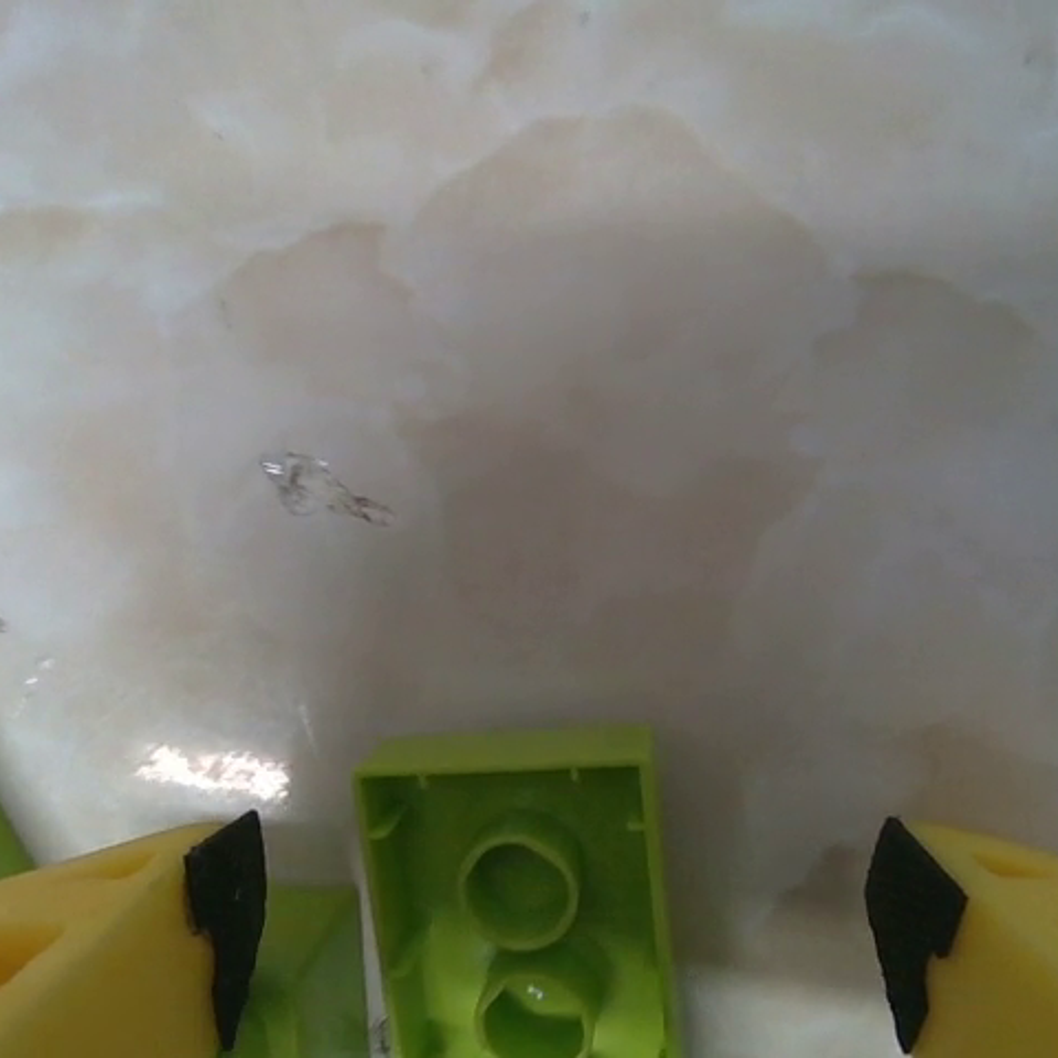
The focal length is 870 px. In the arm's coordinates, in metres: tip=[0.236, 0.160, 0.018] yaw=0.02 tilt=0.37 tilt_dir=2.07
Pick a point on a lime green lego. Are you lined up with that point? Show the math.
Lime green lego: at (516, 876)
Going straight down, the gripper lands at: (564, 865)
Gap right in the image ≈ -0.005 m
Gap up in the image ≈ -0.003 m
Image right, in the arm's axes = (cos(yaw), sin(yaw)) = (cos(0.02), sin(0.02)) = (1.000, 0.020)
Image up, in the arm's axes = (-sin(yaw), cos(yaw)) = (-0.020, 1.000)
Move = gap right × image right + gap up × image up = -0.005 × (1.000, 0.020) + (-0.003) × (-0.020, 1.000) = (-0.005, -0.003) m
Target = tip + move = (0.236, 0.160) + (-0.005, -0.003) = (0.231, 0.157) m
Distance to move = √((-0.005)² + (-0.003)²) = 0.006 m
Lined up (within 0.02 m)? 0.006 < 0.02, so yes
